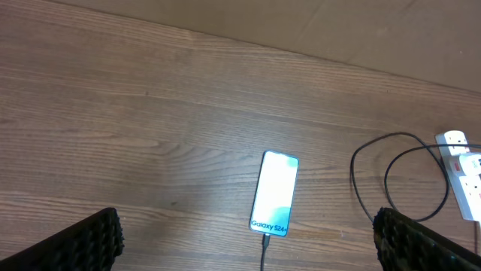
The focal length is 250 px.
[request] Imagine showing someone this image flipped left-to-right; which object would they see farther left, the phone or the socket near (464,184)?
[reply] The socket.
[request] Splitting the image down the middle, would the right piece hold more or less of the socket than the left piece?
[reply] More.
